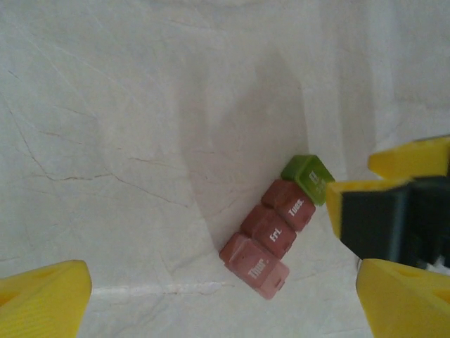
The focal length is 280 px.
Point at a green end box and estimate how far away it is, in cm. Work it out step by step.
Pixel: (307, 177)
Edge pixels: (301, 188), (322, 162)
Apparent span = sqrt((322 - 301)^2 + (188 - 162)^2) = 33 px
Physical span: about 2.9 cm
Depth = focal length * physical span / apparent span = 280 * 2.9 / 33 = 24.6 cm
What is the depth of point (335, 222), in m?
0.186
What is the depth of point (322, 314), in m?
0.286
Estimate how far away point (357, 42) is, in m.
0.269
